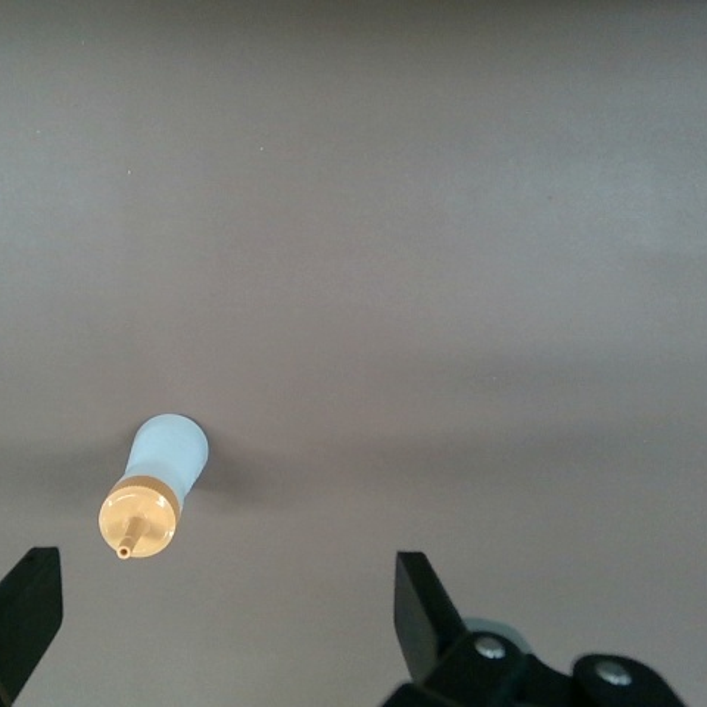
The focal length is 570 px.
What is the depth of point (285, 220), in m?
0.505
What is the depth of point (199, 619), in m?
0.567
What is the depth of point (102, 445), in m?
0.538
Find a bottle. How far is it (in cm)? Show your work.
Location: (140, 511)
Endpoints: (124, 473), (184, 502)
Size in pixels = sqrt((184 - 124)^2 + (502 - 473)^2) = 67 px
Actual size ≈ 4.8 cm
Depth = focal length * actual size / size in pixels = 570 * 4.8 / 67 = 40.8 cm
